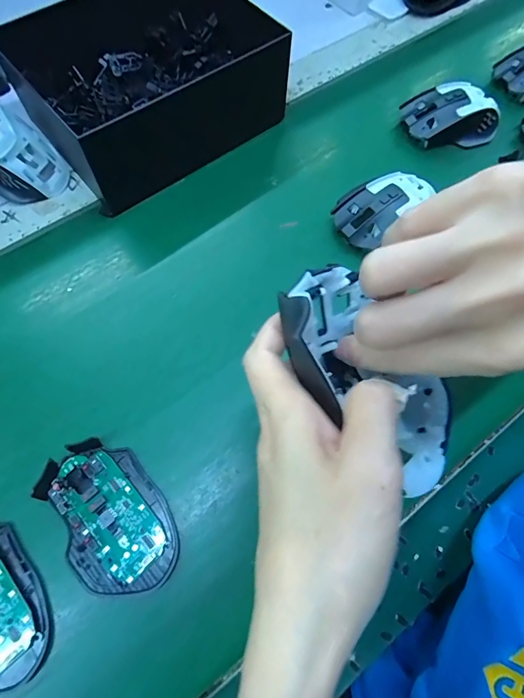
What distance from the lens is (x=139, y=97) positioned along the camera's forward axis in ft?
1.423

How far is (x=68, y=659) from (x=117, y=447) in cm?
13.9

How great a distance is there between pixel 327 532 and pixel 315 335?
4.15 inches

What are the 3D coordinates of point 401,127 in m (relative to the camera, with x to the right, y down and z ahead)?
(0.153, -0.243, 0.433)

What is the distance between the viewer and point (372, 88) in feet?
1.529

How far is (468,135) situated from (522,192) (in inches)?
15.23

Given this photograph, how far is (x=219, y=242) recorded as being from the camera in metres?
0.370

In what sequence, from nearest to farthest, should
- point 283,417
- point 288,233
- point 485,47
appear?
point 283,417 < point 288,233 < point 485,47

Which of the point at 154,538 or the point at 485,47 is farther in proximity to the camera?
the point at 485,47

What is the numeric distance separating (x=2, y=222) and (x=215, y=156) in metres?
0.227

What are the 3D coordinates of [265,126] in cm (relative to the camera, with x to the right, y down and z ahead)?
(0.3, -24.6, 43.3)

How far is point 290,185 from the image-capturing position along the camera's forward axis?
1.341ft

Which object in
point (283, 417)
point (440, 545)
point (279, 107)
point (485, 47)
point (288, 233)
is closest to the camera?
point (283, 417)

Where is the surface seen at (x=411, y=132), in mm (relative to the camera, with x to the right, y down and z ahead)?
(163, -236, 429)

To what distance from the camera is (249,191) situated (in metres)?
0.402

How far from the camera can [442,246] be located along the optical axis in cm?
12.8

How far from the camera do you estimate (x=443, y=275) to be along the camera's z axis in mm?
129

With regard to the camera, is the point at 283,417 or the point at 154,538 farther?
the point at 154,538

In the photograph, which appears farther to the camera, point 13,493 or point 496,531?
point 13,493

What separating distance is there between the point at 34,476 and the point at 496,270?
330mm

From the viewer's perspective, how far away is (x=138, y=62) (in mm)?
444

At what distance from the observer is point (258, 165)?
16.31 inches

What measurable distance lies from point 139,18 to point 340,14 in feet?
0.911
